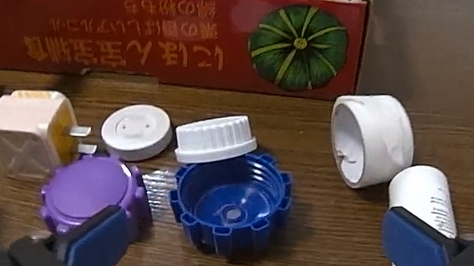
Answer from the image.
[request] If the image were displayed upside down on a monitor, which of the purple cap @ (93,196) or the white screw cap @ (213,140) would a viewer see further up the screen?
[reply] the purple cap
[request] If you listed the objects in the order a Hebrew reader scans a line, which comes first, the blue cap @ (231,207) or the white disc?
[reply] the blue cap
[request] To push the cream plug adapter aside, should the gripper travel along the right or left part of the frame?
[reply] left
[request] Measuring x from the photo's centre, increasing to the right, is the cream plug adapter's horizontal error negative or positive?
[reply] negative
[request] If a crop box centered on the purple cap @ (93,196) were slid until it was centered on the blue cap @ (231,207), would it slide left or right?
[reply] right
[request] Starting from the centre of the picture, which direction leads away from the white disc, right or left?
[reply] right
